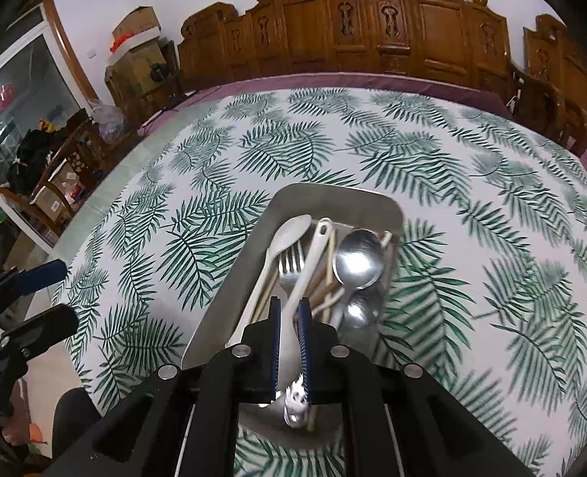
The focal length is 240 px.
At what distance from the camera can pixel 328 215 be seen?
9.92 inches

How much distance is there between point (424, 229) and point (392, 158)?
13.3cm

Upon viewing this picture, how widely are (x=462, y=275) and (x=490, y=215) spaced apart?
0.105 meters

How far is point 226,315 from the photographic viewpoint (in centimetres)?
18.8

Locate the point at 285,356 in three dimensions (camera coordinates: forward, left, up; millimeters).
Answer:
(169, 6, -91)

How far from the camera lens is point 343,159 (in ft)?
1.081

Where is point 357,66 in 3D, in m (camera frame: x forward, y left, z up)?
(0.923, -0.321, 0.861)

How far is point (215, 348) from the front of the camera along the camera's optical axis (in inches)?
6.97

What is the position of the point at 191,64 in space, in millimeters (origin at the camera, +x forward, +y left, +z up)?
(1317, 760, 1330)

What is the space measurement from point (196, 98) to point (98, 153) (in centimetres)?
72.4

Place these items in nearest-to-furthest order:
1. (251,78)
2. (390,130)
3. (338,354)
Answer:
(338,354), (390,130), (251,78)

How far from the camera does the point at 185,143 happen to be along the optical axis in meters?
0.521

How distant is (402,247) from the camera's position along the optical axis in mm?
225

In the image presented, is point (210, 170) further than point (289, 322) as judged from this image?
Yes

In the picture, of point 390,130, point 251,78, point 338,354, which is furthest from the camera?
point 251,78

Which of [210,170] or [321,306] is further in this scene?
[210,170]

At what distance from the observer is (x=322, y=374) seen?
7.1 centimetres

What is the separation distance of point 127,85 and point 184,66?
474 millimetres

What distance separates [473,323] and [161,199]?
48.9cm

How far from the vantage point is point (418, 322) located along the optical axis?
17.8 cm

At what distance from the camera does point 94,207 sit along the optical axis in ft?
1.601

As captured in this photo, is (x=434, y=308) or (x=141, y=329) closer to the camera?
(x=434, y=308)

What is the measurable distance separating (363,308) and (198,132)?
578 mm
